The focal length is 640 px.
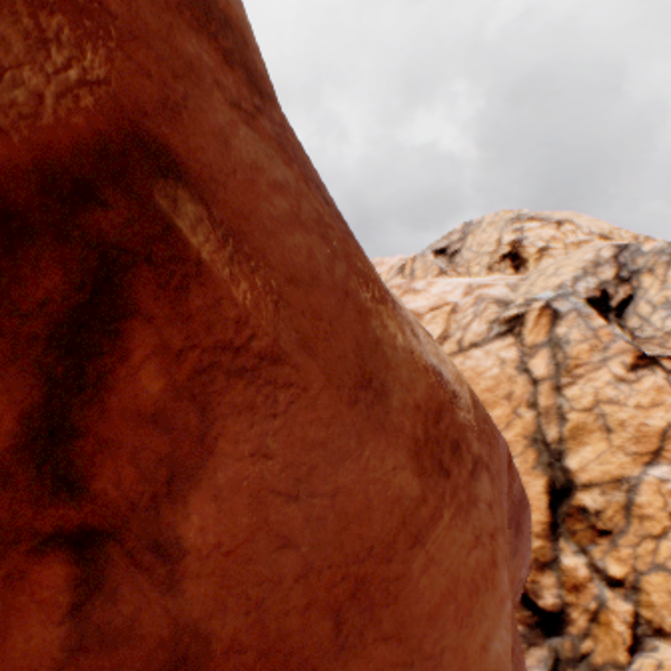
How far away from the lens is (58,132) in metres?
2.42

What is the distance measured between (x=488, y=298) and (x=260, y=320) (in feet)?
81.2

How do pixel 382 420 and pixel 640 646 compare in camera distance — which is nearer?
pixel 382 420

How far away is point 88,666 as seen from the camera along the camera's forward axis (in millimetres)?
2334

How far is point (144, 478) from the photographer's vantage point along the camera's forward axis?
2.49 meters

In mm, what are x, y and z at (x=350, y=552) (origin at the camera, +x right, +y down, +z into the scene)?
(76, 1095, 3108)

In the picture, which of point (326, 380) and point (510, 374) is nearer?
point (326, 380)

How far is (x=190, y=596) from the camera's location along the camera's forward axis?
259cm

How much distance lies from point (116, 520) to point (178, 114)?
1.76 meters

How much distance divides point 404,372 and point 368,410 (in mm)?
526

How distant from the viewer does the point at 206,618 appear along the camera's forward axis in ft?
8.67

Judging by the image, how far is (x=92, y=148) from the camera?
2.48 m

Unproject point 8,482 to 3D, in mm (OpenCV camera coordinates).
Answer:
(-1214, 540, 2201)

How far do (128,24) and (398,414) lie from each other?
2.19m

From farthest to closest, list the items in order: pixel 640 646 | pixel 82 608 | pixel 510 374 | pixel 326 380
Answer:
pixel 510 374 → pixel 640 646 → pixel 326 380 → pixel 82 608

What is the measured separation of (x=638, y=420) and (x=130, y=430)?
866 inches

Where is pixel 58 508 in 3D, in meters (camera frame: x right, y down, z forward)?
(-1.07, 0.66, 2.30)

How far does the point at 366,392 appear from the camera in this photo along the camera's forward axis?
10.9 ft

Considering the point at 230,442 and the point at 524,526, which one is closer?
the point at 230,442

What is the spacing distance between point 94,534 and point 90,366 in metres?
0.67

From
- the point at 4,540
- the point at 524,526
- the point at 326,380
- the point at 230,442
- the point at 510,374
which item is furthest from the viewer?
the point at 510,374

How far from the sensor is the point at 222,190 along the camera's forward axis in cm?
296

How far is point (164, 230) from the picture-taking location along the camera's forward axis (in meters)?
2.61
